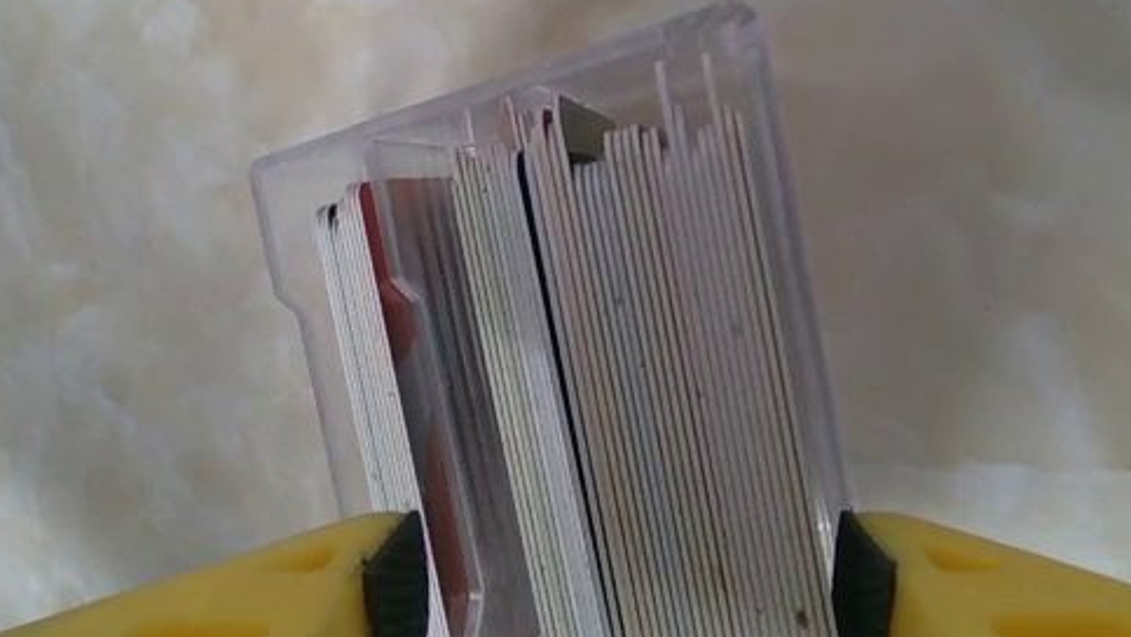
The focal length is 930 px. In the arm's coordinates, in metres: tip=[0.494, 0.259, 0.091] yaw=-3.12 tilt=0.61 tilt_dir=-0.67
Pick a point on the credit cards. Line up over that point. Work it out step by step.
Credit cards: at (673, 387)
Spot straight below the gripper: (676, 519)
Error right in the image ≈ -0.001 m
Error up in the image ≈ 0.015 m
Image right, in the arm's axes = (cos(yaw), sin(yaw)) = (cos(-3.12), sin(-3.12)) = (-1.000, -0.022)
Image up, in the arm's axes = (-sin(yaw), cos(yaw)) = (0.022, -1.000)
Move = error right × image right + error up × image up = -0.001 × (-1.000, -0.022) + 0.015 × (0.022, -1.000) = (0.001, -0.015) m
Target = tip + move = (0.494, 0.259) + (0.001, -0.015) = (0.495, 0.244) m
Length of the move = √(0.001² + (-0.015)²) = 0.015 m
Already lined up (within 0.02 m)? 0.015 < 0.02, so yes
